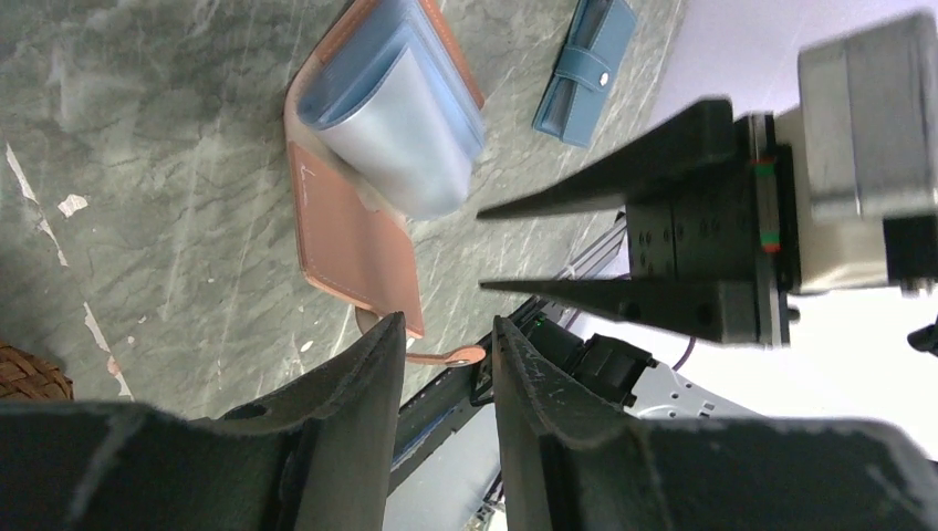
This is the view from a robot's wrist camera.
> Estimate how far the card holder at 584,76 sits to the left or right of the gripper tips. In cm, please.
right: 8.7 cm
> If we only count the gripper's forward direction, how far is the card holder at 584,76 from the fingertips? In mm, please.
~242 mm
